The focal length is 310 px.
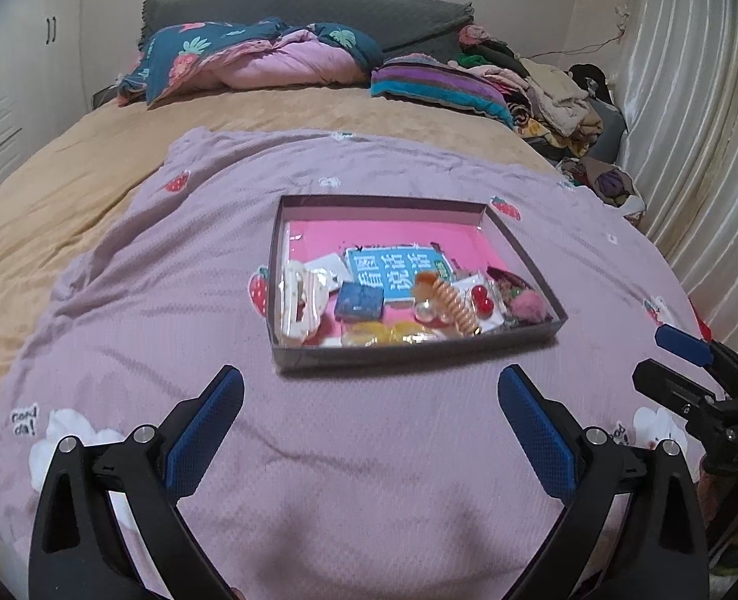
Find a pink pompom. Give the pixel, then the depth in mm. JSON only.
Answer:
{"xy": [527, 306], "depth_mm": 291}

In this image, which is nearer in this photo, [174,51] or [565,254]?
[565,254]

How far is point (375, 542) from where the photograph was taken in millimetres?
170

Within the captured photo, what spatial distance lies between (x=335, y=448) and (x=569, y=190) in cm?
78.4

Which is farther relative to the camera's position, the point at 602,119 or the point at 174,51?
the point at 602,119

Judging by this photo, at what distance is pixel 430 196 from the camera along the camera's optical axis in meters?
0.49

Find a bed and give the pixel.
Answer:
(89, 173)

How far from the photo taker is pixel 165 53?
71.6 cm

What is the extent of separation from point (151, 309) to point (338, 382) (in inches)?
8.11

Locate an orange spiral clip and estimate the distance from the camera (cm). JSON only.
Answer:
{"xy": [454, 306], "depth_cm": 27.7}

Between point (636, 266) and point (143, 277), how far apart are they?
2.685 ft

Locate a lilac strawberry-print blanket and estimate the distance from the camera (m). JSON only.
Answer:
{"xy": [166, 290], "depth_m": 0.284}

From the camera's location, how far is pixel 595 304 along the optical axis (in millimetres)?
371

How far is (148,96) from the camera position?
794 mm

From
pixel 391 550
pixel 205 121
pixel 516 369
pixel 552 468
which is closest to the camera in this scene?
pixel 552 468

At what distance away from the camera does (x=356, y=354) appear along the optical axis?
0.25 m

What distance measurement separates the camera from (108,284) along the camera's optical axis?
0.26m

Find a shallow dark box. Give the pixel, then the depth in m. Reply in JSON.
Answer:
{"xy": [420, 354], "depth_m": 0.266}

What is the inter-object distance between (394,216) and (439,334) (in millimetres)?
194

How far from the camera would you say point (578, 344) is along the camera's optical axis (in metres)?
0.32

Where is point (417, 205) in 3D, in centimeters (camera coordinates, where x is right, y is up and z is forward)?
(6.8, 13.1, 42.1)

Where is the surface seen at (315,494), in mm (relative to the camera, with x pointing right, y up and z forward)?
(-38, -139, 190)
